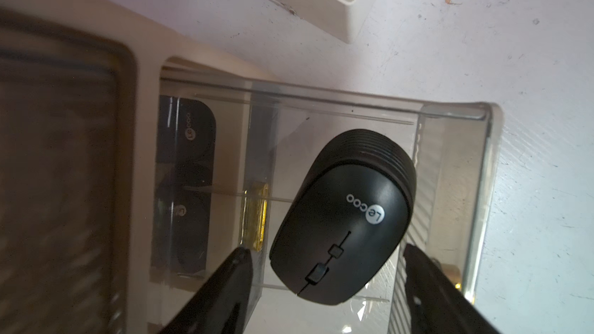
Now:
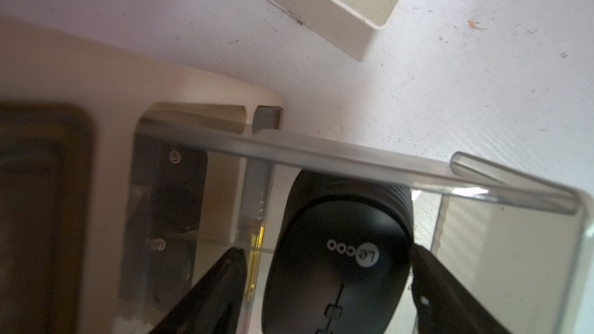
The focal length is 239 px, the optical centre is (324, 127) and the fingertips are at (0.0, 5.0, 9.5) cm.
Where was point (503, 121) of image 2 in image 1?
[482, 88]
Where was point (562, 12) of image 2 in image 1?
out of view
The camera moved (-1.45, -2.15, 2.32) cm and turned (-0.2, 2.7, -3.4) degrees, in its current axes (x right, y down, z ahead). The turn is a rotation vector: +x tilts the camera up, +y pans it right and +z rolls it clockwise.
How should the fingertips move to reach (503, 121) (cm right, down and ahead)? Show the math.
Same point in image 1: (482, 88)
Lens distortion: small
Without the rotation = (482, 88) rotated by (0.2, -2.7, 3.4) degrees = (468, 97)
Shift in x = 468 - 503 = -35 px
Pixels from centre = 468 - 324 = 144 px
Depth = (focal length * move right - pixels from centre * move ahead) / shift = (239 * (-1.45) - 144 * 2.32) / (-35) = (-346.55 - 334.08) / (-35) = -680.63 / (-35) = 19.4 cm
Right of the camera = (x - centre x) * depth / focal length = (503 - 324) * 19.4 / 239 = 14.5 cm
Down from the camera = (y - centre y) * depth / focal length = (121 - 127) * 19.4 / 239 = -0.5 cm
From the fingertips = (right, down, depth) - fingertips = (14.5, -0.5, 19.4) - (0.0, 5.0, 9.5) = (14.5, -5.5, 9.9) cm
Between the fingers? no
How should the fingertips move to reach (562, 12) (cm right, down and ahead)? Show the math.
Same point in image 1: out of view, so can't triangulate
Depth ≈ 19.0 cm
Right of the camera ≈ 18.9 cm
Down from the camera ≈ -8.5 cm
From the fingertips = (right, down, depth) - fingertips = (18.9, -8.5, 19.0) - (0.0, 5.0, 9.5) = (18.9, -13.5, 9.5) cm
Between the fingers? no
